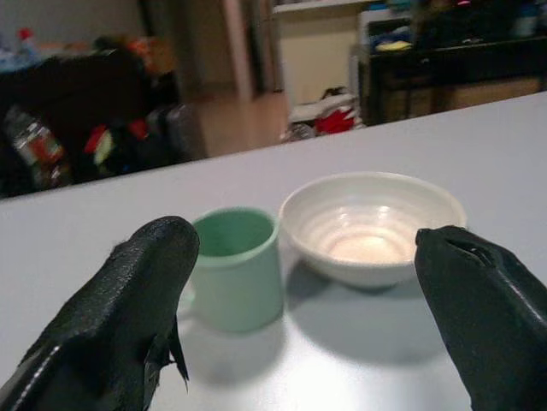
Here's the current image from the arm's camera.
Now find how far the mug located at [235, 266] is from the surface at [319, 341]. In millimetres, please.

About 91 millimeters apart.

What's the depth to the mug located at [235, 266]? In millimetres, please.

Close to 257 millimeters.

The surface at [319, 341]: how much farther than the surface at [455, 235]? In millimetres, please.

About 187 millimeters.

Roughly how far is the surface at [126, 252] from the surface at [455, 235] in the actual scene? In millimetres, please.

Approximately 78 millimeters.

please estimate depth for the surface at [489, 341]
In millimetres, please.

I'd say 69 millimeters.

